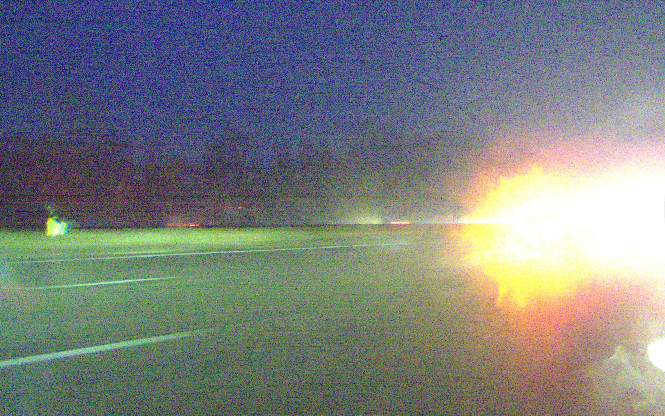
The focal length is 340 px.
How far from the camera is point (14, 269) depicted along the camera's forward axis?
7762 mm

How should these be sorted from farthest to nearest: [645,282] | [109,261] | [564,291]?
[109,261], [645,282], [564,291]

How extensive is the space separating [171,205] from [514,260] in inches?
1345

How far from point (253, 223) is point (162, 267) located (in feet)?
26.2

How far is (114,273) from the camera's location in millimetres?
7520

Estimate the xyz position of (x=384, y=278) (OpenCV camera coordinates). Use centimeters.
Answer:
(108, 141, 740)

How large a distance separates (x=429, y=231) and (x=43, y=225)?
661 inches

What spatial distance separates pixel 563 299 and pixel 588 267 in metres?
4.53

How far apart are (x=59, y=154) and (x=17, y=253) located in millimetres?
29759

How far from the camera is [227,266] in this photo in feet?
28.0

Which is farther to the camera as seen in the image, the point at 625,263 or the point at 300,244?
the point at 300,244

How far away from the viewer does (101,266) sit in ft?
27.2

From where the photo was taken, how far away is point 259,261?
31.5ft

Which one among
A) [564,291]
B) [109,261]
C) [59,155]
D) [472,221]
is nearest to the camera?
[564,291]

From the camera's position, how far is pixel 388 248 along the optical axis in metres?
13.0

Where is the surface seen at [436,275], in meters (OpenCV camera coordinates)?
(2.33, 1.43, 7.85)

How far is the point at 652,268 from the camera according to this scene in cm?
939

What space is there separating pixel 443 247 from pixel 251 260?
775cm

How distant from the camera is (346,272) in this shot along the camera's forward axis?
8.12m

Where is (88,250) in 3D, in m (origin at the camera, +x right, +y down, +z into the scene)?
(-7.58, 1.17, 10.49)

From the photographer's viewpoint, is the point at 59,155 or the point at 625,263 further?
the point at 59,155

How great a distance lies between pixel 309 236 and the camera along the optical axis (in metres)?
14.6

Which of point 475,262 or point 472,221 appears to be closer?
point 475,262
